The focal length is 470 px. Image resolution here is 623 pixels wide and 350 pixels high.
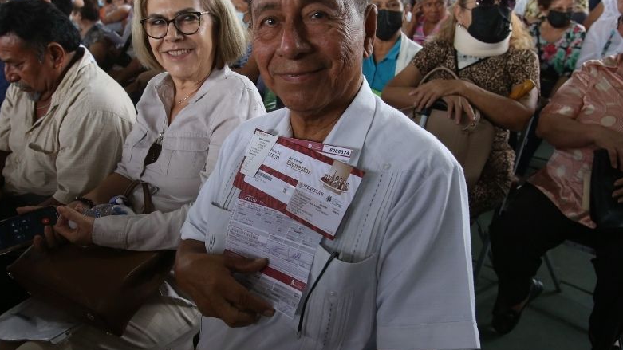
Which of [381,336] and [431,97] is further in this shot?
[431,97]

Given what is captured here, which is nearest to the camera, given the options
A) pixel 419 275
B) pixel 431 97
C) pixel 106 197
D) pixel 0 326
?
pixel 419 275

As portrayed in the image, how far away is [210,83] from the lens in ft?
6.57

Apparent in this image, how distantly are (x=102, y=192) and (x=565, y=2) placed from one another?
4.34 m

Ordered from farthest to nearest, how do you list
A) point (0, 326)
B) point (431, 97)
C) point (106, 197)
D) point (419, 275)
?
1. point (431, 97)
2. point (106, 197)
3. point (0, 326)
4. point (419, 275)

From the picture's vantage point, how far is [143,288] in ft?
5.19

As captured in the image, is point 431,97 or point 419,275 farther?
point 431,97

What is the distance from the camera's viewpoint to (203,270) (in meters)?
1.16

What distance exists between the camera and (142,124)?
2.07 m

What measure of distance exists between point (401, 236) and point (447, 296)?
15 cm

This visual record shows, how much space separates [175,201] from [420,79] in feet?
5.49

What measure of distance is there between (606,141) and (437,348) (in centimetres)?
173

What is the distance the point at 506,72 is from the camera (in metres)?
2.66

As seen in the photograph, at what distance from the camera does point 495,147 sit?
8.73ft

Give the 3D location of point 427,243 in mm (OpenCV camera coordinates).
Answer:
(238, 143, 978)

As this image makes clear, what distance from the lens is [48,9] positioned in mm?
2241

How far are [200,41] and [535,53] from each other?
6.15 ft

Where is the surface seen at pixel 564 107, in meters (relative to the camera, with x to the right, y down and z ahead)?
(1.27, -0.34, 2.48)

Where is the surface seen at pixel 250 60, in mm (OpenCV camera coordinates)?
(-548, -1012, 4220)

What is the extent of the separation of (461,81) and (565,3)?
2672 millimetres

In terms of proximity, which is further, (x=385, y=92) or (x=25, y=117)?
(x=385, y=92)

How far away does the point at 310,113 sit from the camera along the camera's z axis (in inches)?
47.3

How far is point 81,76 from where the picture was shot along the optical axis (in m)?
2.25
